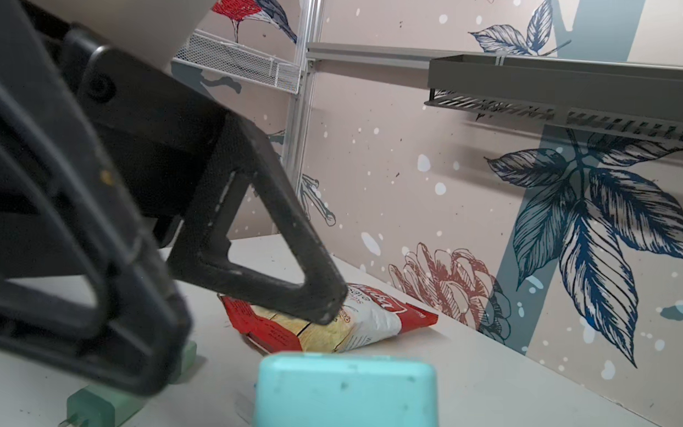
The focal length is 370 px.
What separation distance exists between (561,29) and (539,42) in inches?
1.31

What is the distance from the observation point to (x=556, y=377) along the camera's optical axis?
1.800ft

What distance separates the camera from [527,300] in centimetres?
63.4

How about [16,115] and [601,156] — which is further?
[601,156]

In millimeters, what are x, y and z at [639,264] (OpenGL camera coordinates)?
(440, -71, -539)

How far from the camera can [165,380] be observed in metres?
0.06

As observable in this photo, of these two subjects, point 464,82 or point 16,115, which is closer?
point 16,115

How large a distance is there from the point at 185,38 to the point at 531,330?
0.67m

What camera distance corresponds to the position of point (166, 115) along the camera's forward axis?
5.00 inches

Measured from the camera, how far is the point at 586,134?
586mm

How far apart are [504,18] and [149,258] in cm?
74.6

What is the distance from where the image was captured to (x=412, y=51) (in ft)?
2.37

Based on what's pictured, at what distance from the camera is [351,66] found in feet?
2.83

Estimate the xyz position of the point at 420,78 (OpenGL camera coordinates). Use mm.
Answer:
(157, 248, -762)

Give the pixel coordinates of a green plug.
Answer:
(95, 409)

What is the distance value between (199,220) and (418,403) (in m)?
0.11

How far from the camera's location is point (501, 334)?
65.7cm

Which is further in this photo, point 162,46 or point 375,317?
point 375,317
